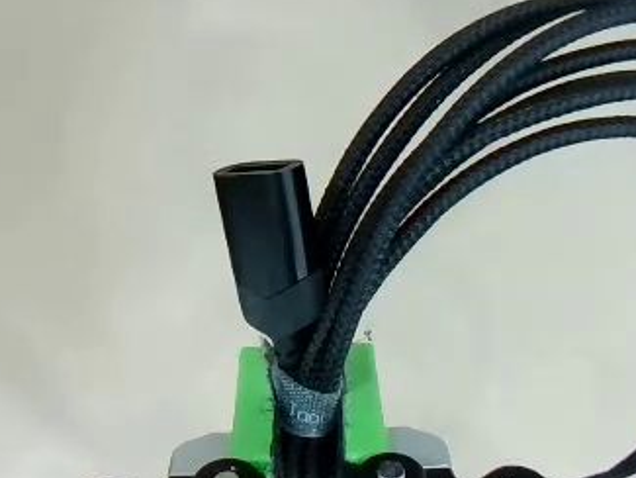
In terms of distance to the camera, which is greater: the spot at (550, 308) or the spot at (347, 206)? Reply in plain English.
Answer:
In this photo, of the spot at (550, 308) and the spot at (347, 206), the more distant one is the spot at (550, 308).
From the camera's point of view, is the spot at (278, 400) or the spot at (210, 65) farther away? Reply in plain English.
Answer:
In this photo, of the spot at (210, 65) and the spot at (278, 400), the more distant one is the spot at (210, 65).
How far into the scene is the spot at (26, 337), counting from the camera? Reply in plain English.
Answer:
The z-distance from the camera to the spot at (26, 337) is 37.6 cm.
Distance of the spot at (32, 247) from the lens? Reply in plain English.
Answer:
The spot at (32, 247) has a depth from the camera of 35.4 cm.
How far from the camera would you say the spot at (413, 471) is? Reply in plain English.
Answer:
The camera sees the spot at (413, 471) at a depth of 10.9 cm.
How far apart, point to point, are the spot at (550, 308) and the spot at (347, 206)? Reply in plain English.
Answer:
A straight line from the spot at (550, 308) to the spot at (347, 206) would be 23.1 cm long.
